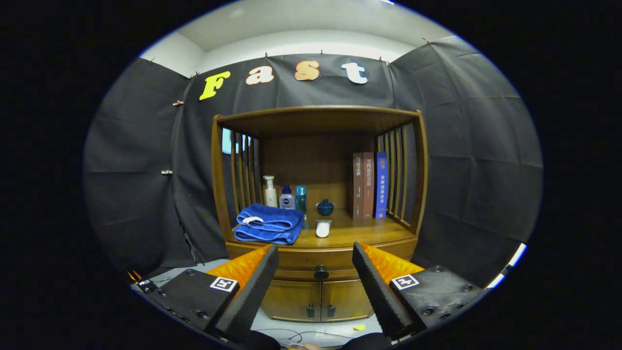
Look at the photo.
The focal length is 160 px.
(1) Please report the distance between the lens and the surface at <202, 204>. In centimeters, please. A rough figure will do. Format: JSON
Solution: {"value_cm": 102}
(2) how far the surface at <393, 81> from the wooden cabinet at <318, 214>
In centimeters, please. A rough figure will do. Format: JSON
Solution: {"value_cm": 145}
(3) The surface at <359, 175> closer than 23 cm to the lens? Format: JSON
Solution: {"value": false}
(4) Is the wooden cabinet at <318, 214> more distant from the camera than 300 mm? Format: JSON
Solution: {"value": true}
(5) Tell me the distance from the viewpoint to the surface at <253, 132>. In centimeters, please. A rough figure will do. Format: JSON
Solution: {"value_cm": 54}
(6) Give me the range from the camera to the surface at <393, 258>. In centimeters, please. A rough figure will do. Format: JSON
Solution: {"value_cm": 10}
